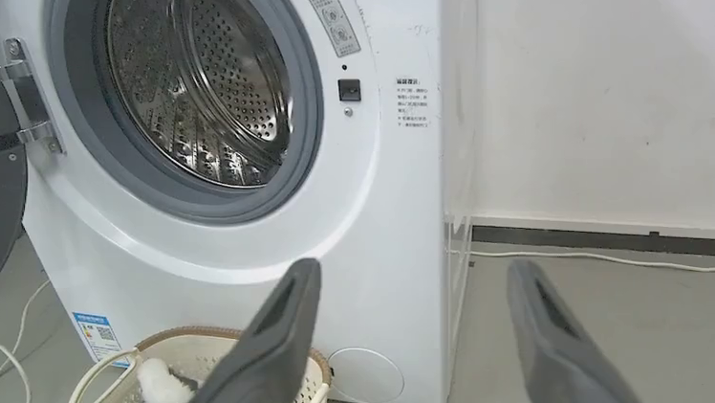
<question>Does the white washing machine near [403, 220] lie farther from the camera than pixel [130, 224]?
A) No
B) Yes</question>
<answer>A)</answer>
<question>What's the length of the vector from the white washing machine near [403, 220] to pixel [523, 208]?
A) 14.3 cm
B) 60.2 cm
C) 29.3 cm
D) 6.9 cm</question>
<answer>B)</answer>
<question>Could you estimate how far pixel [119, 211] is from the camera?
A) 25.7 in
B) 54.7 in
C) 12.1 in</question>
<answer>A)</answer>
